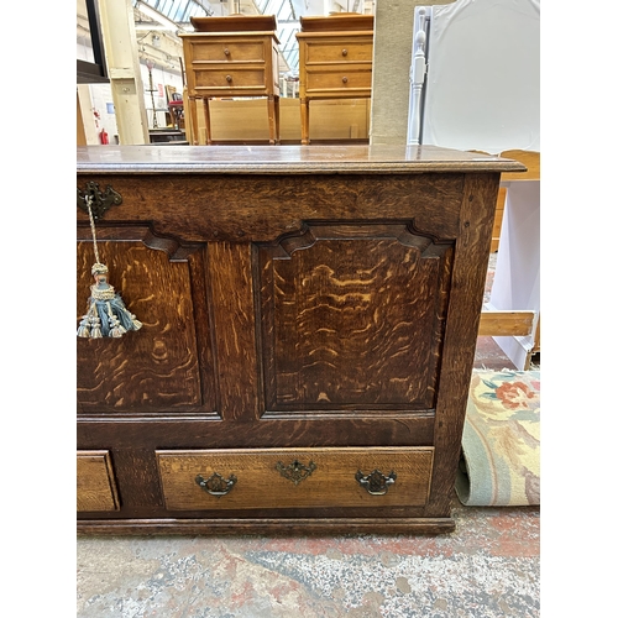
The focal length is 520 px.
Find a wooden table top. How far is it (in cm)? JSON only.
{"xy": [288, 160], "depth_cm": 94.7}
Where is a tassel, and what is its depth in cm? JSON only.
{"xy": [104, 303], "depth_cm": 93.5}
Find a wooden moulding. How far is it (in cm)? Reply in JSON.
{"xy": [266, 528], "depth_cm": 116.2}
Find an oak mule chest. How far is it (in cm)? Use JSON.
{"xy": [281, 335], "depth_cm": 102.0}
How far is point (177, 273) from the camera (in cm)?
97.2
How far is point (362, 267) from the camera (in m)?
0.971
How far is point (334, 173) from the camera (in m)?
0.894
